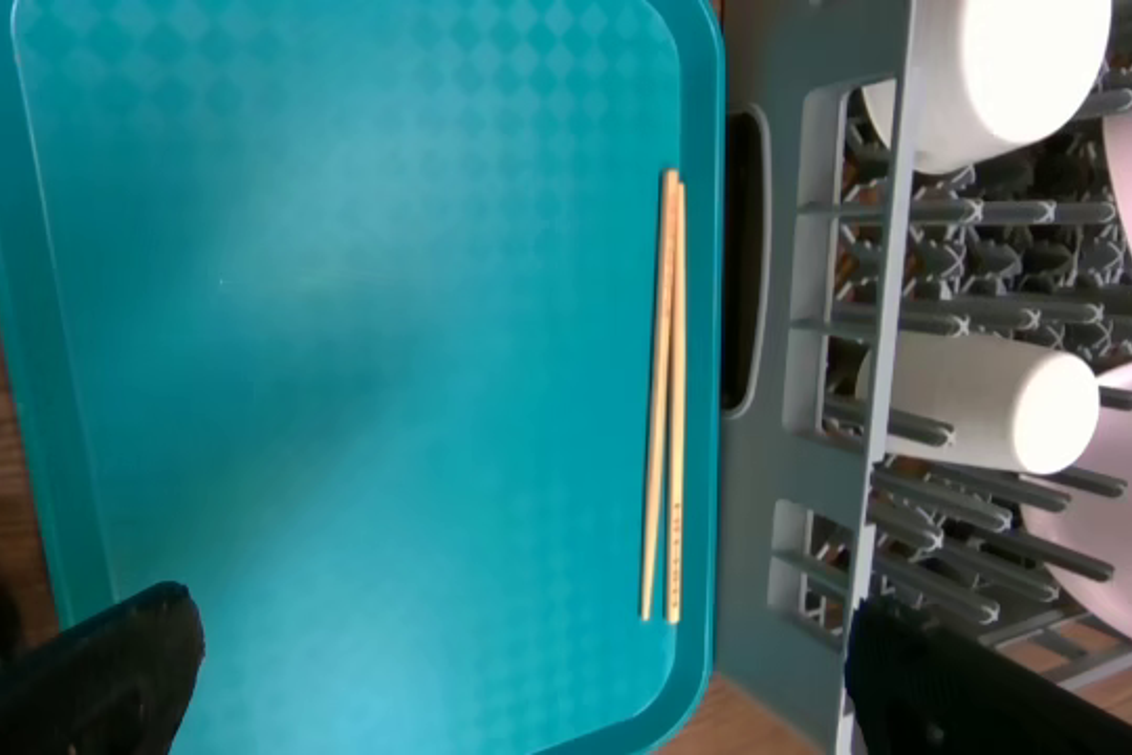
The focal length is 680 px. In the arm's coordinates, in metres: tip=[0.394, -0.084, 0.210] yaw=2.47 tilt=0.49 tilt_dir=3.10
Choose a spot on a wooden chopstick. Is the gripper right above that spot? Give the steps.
Wooden chopstick: at (671, 175)
Spot straight below the gripper: (323, 377)
Offset right in the image ≈ 0.169 m
Offset up in the image ≈ 0.093 m
Image right, in the arm's axes = (cos(yaw), sin(yaw)) = (cos(2.47), sin(2.47)) = (-0.783, 0.622)
Image up, in the arm's axes = (-sin(yaw), cos(yaw)) = (-0.622, -0.783)
Move = offset right × image right + offset up × image up = 0.169 × (-0.783, 0.622) + 0.093 × (-0.622, -0.783) = (-0.190, 0.032) m
Target = tip + move = (0.394, -0.084) + (-0.190, 0.032) = (0.204, -0.052) m
Length of the move = √((-0.190)² + 0.032²) = 0.193 m
Lined up (within 0.02 m)? 0.193 ≥ 0.02, so no
